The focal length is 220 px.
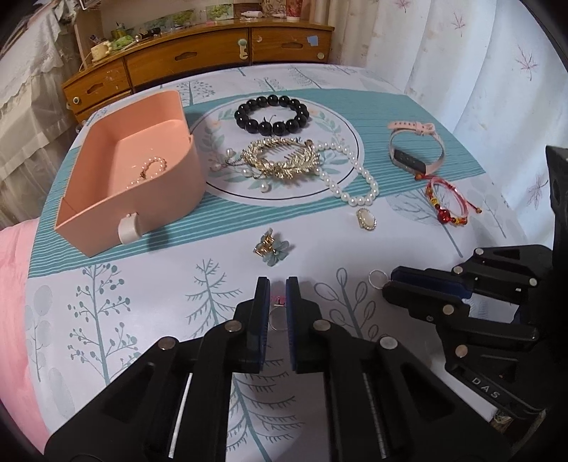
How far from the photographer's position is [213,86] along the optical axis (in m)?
0.31

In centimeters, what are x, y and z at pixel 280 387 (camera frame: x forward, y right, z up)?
(10.5, 0.1, -9.9)

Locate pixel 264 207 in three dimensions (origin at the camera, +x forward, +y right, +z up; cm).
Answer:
(17.4, -1.1, 1.4)

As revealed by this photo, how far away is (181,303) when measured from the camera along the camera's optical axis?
130mm

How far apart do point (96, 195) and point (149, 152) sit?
0.08 meters

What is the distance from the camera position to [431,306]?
0.10 m

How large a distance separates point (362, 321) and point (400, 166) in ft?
0.56

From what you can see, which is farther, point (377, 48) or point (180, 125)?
point (377, 48)

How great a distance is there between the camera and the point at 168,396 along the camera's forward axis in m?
0.04

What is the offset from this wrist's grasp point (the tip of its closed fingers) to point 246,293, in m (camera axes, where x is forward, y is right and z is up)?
(0.007, -0.021, -0.011)

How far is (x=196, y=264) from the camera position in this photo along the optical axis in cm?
14.6

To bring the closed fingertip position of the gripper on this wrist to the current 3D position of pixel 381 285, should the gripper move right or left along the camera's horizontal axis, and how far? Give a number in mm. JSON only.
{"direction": "right", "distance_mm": 75}

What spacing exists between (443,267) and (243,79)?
1.308ft

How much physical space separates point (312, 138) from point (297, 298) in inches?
7.25

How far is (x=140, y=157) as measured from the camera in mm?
206

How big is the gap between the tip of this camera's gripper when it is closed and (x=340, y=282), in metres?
0.04

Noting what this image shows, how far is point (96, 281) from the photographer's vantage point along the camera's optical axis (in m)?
0.13

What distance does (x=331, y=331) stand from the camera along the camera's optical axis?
7.5cm

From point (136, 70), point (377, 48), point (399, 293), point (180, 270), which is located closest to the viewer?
point (399, 293)

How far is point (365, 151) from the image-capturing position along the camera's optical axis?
22.1 centimetres

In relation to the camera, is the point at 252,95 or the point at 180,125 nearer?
the point at 180,125

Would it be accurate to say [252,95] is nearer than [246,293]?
No

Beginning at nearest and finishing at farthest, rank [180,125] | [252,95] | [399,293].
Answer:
1. [399,293]
2. [180,125]
3. [252,95]

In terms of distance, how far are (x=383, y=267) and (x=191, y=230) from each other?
15.0cm

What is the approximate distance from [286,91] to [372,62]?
481 mm

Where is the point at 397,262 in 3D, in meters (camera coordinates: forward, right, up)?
(0.151, 0.092, -0.030)

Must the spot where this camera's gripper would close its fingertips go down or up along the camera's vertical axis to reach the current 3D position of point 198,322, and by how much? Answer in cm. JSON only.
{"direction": "down", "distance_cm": 2.9}
